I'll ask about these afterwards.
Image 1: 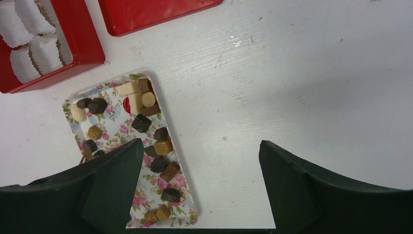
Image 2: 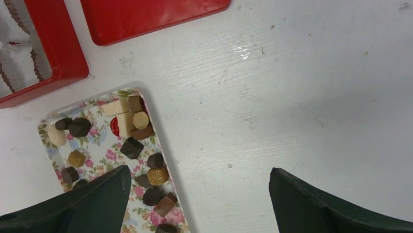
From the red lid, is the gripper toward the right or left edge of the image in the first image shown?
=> right
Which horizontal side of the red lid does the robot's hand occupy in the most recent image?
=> right
